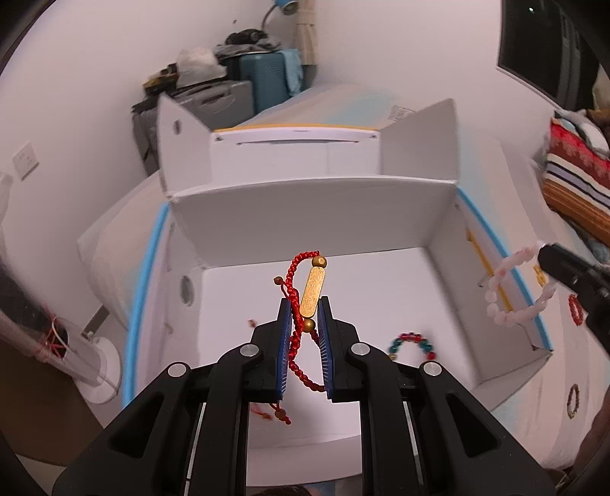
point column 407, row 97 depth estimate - 36.8 inches.
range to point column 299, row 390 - 8.0 inches.
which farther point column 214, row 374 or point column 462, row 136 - Point column 462, row 136.
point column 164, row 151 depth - 7.6 inches.
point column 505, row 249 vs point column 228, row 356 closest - Point column 228, row 356.
